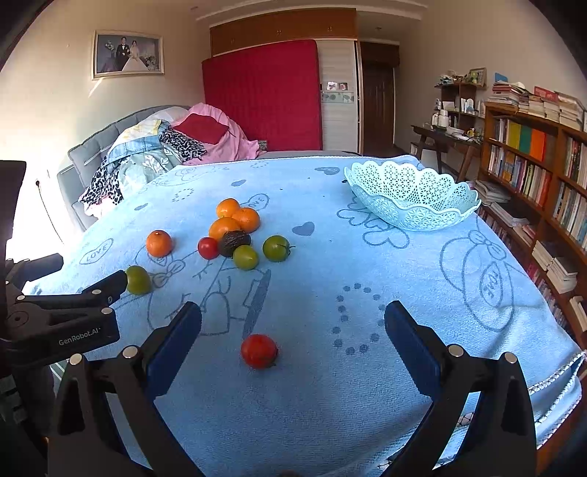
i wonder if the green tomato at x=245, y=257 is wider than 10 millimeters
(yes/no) yes
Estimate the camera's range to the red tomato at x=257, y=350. The red tomato at x=257, y=350 has a depth from the camera of 14.7 centimeters.
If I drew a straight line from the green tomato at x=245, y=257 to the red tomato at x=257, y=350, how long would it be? The green tomato at x=245, y=257 and the red tomato at x=257, y=350 are 11.2 centimeters apart.
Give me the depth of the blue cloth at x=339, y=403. From where the picture was taken, the blue cloth at x=339, y=403 is about 12.3 centimeters away.
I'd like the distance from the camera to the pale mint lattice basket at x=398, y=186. Measured from the camera, the pale mint lattice basket at x=398, y=186 is 37.5 centimeters away.
